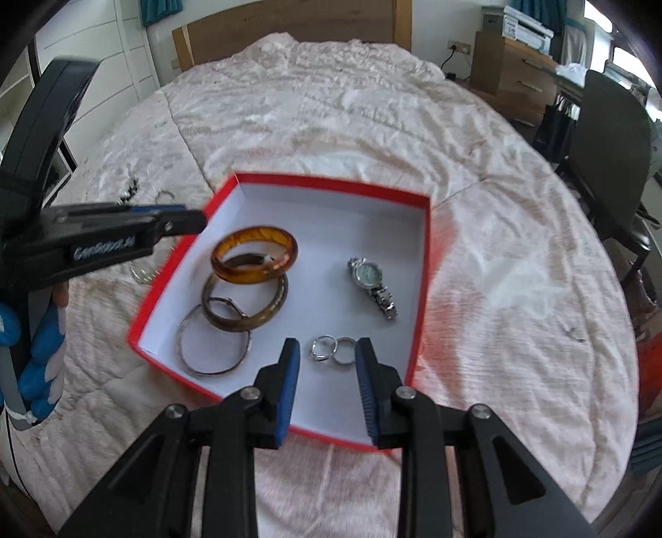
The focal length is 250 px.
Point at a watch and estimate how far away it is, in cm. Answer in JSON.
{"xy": [366, 273], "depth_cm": 20.1}
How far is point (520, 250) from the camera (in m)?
0.20
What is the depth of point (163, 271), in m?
0.18
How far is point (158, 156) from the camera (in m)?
0.38
